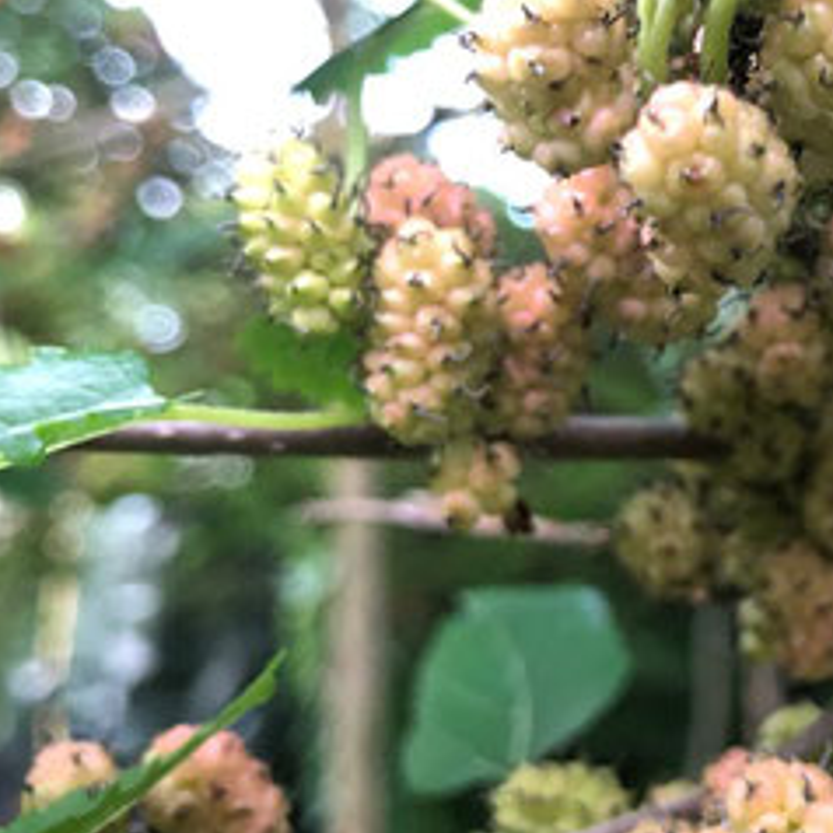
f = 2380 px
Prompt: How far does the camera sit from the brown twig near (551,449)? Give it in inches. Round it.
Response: About 9 in

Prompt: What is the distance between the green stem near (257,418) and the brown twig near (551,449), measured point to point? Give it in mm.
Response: About 27 mm

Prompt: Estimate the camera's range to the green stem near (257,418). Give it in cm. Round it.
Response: About 21 cm

